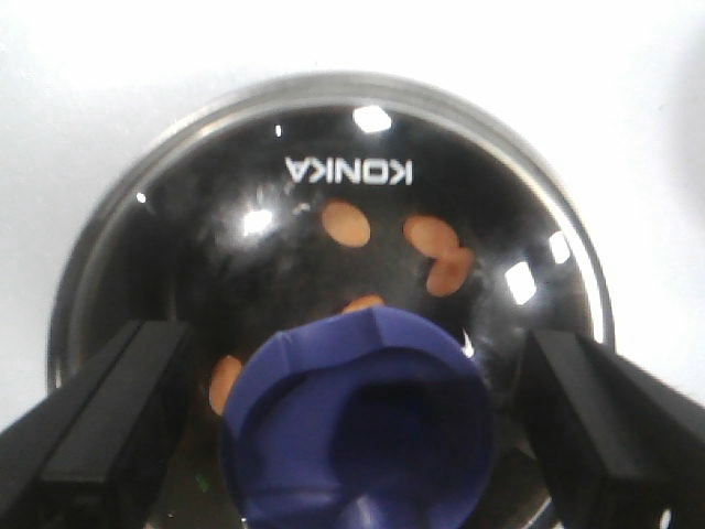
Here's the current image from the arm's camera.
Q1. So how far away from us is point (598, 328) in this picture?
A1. I'd estimate 0.192 m.

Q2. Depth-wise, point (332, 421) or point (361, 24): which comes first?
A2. The nearer one is point (332, 421).

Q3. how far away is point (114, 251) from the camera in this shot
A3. That's 0.165 m.

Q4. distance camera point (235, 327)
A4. That's 0.246 m.

